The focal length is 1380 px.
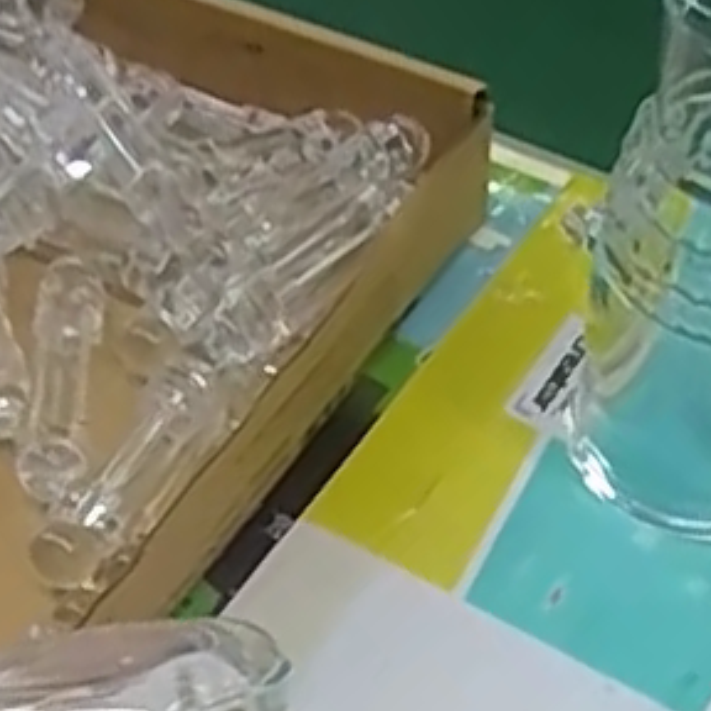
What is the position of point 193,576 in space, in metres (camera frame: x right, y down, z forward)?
(-0.048, 0.066, 0.408)

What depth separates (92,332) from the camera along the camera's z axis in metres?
0.47

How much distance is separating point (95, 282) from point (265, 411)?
10.9 cm

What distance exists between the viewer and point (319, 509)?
0.43m

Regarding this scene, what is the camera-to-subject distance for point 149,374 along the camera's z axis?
0.46 meters

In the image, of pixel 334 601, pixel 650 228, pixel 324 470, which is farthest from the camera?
pixel 324 470

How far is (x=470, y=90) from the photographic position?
47.2cm

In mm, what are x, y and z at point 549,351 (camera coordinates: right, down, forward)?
(66, -1, 466)

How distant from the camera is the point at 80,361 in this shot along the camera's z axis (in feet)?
1.54

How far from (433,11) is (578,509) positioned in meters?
0.63

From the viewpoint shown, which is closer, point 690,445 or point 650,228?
point 650,228

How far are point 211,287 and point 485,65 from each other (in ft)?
1.93

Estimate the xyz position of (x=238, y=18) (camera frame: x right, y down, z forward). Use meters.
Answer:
(-0.042, -0.120, 0.505)

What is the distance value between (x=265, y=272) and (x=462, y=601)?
124 millimetres

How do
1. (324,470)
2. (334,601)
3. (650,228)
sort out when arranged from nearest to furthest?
(650,228) < (334,601) < (324,470)

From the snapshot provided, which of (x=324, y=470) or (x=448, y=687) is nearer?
(x=448, y=687)

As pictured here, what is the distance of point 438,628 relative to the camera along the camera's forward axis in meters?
0.40

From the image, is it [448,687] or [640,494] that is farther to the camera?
[640,494]

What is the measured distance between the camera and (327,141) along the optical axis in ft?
1.60

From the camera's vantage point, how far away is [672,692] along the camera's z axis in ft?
1.27

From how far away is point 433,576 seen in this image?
1.354ft

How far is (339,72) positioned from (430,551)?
0.18 metres

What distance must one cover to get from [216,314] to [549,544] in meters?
0.13
